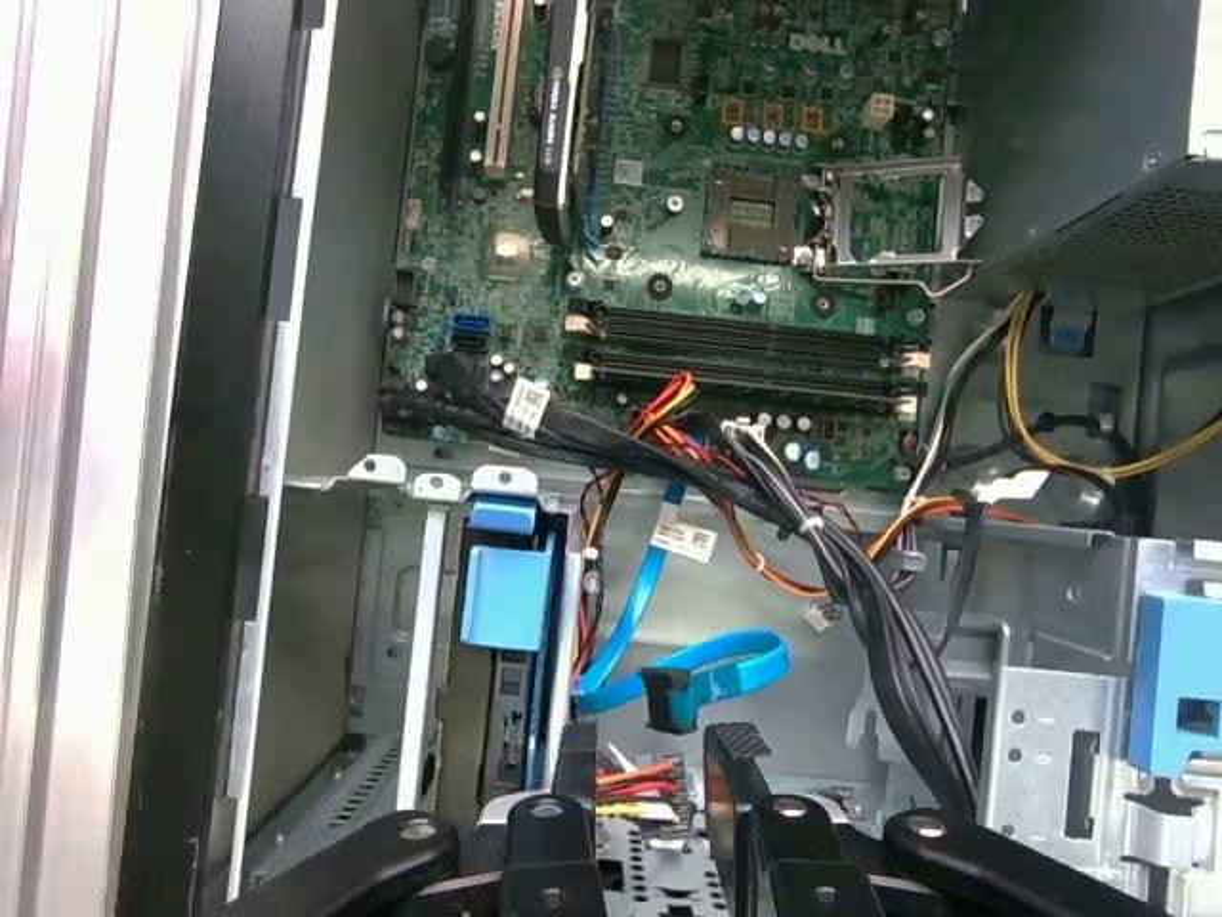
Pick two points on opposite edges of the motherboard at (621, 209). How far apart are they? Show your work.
Actual size ≈ 24.2 cm
Endpoints: (408, 183), (944, 250)
Size in pixels = sqrt((944 - 408)^2 + (250 - 183)^2) = 540 px
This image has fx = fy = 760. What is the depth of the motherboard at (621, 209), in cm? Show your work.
Distance = focal length * actual size / size in pixels = 760 * 24.2 / 540 = 34.1 cm
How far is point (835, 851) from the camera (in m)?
0.102
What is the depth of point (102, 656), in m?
0.358
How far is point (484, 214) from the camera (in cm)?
34.4
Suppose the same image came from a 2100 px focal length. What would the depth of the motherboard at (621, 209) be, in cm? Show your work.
Distance = focal length * actual size / size in pixels = 2100 * 24.2 / 540 = 94.1 cm
